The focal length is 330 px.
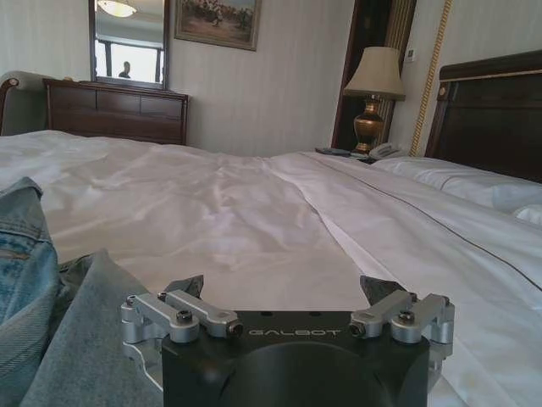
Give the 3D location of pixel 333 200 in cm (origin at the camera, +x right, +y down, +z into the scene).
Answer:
(15.4, -1.3, 77.7)

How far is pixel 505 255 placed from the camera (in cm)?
50.0

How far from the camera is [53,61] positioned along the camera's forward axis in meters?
3.08

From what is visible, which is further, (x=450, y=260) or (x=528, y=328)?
(x=450, y=260)

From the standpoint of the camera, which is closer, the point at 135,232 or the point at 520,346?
the point at 520,346

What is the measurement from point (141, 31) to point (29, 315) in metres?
3.49

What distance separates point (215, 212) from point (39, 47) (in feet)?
11.19

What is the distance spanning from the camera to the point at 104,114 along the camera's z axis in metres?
2.86

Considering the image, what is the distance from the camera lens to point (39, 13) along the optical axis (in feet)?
9.68

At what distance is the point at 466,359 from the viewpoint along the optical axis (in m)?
0.31

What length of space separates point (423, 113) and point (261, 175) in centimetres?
147.2

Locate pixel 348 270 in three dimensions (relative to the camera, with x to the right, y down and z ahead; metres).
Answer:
(0.124, 0.098, 0.507)

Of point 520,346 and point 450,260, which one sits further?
point 450,260

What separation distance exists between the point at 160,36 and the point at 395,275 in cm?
341.4

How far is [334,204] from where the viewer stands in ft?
2.48

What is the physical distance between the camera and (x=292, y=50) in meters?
3.39

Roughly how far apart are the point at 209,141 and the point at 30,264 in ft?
11.01

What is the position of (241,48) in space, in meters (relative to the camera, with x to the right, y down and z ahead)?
(-0.258, -1.576, 3.307)

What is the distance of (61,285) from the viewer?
283mm

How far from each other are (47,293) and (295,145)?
3.53 m

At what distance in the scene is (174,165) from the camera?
1.17 metres

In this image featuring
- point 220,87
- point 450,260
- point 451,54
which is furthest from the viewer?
point 220,87

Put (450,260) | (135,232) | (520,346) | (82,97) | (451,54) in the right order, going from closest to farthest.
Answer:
(520,346)
(450,260)
(135,232)
(451,54)
(82,97)
